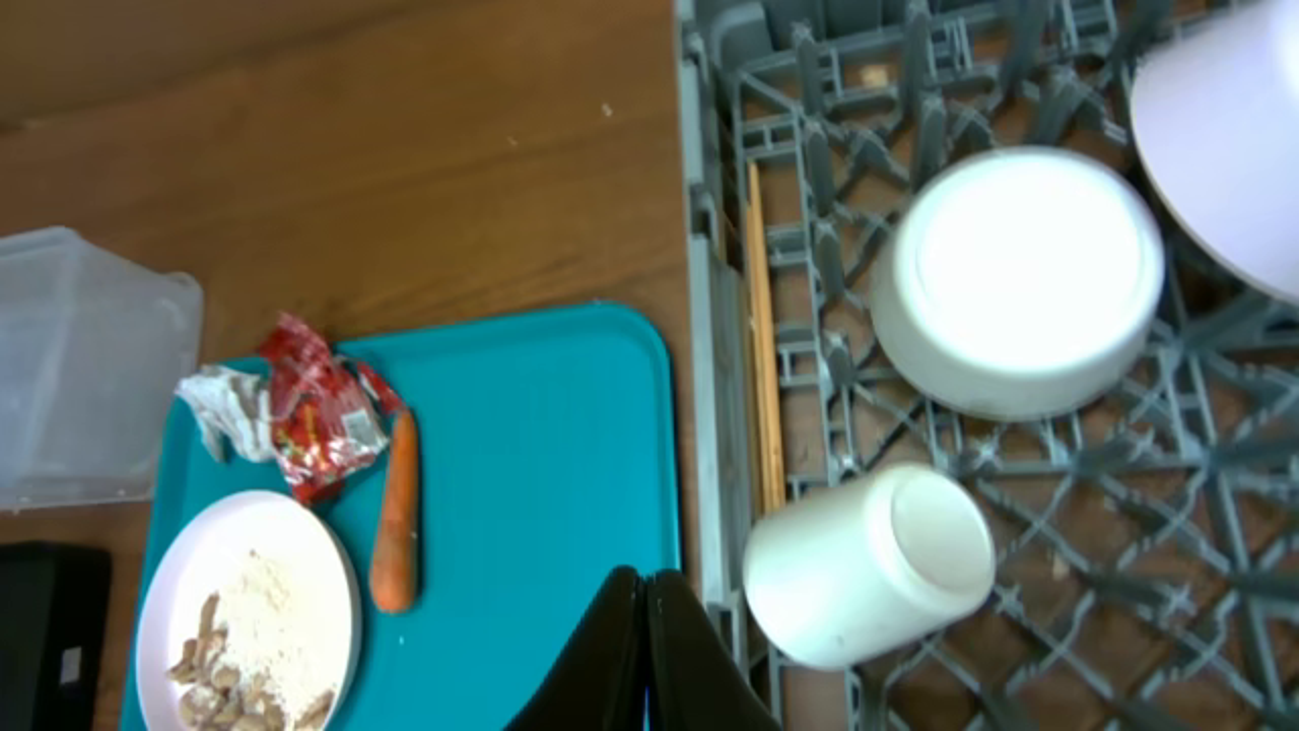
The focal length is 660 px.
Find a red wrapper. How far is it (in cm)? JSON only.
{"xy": [327, 427], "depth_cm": 44.6}
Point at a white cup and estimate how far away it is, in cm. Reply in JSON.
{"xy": [873, 557], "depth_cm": 23.2}
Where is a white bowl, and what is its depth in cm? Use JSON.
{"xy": [1017, 273], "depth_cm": 26.0}
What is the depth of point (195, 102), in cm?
62.0
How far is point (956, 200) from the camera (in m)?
0.275
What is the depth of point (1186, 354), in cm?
30.2
